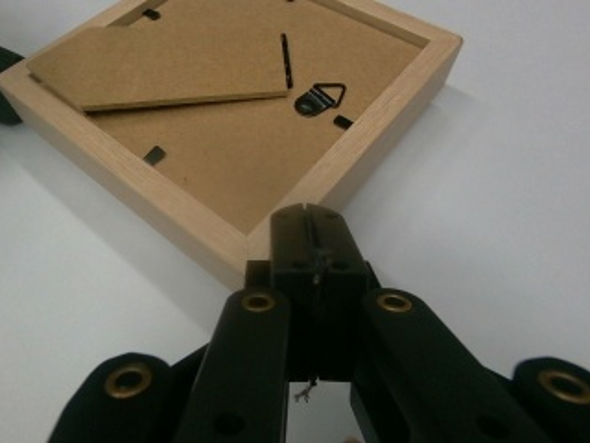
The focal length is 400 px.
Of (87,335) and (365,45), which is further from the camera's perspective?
(365,45)

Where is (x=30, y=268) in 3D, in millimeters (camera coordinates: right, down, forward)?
(-90, 16, 128)

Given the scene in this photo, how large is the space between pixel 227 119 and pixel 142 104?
0.029 m

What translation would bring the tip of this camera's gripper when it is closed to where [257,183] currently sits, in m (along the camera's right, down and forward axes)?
(-0.011, -0.018, 0.005)

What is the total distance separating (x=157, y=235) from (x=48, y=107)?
0.182ft

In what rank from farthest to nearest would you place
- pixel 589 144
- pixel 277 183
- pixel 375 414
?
pixel 589 144 → pixel 277 183 → pixel 375 414

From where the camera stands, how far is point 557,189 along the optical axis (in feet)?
0.504

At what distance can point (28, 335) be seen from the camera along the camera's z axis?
0.385ft

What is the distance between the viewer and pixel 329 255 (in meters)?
0.076

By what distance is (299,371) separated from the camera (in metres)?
0.076

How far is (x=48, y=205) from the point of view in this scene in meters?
0.141

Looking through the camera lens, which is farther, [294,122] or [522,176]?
[522,176]

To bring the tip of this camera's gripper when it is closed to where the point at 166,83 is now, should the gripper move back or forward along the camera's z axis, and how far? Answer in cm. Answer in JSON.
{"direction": "forward", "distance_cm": 2.0}

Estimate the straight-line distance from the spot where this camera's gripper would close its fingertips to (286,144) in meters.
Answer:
0.033

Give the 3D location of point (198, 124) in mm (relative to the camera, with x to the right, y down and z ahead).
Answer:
(-32, -31, 128)

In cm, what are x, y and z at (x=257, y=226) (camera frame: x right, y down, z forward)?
(-1.0, 0.1, 10.1)

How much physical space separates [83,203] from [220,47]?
0.077 m

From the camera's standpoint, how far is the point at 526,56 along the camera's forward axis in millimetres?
192

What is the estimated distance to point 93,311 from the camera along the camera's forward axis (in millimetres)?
122

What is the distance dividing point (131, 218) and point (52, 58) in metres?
0.063

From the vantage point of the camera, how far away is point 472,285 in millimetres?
133

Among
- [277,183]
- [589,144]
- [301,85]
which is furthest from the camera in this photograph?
[589,144]

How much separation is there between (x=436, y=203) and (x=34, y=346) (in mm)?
141

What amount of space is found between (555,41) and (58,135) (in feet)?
0.725

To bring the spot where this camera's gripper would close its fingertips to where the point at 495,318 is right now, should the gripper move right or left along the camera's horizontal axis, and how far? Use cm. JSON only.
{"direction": "right", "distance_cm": 6.1}

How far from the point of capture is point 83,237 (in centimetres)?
13.5

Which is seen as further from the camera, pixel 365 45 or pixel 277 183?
pixel 365 45
